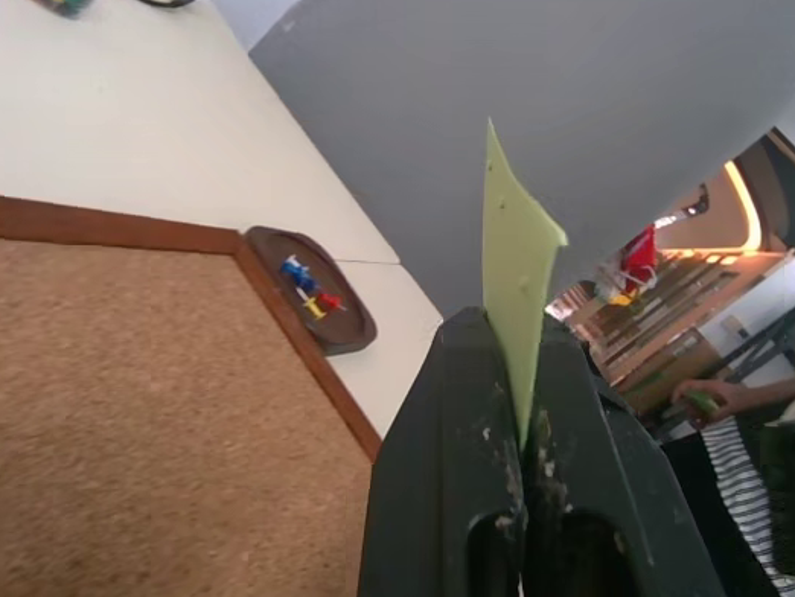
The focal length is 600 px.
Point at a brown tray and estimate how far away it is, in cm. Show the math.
Location: (343, 331)
Edge pixels: (274, 229), (356, 350)
Size in the image = sqrt((356 - 274)**2 + (350 - 229)**2) = 146 px
Physical size ~ 9.4 cm
Distance = focal length * physical size / size in the image = 600 * 9.4 / 146 = 38.6 cm
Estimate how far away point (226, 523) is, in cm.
19.0
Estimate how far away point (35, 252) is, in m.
0.20
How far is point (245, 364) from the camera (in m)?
0.26
